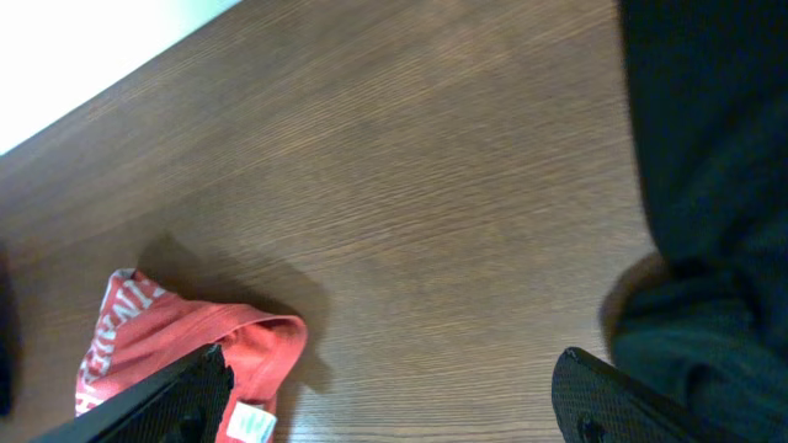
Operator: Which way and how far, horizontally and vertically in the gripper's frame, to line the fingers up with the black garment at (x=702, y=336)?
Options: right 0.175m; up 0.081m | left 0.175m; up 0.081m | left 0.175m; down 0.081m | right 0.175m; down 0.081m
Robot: right 0.175m; down 0.081m
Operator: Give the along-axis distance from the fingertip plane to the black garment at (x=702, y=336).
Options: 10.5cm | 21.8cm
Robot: 10.5cm
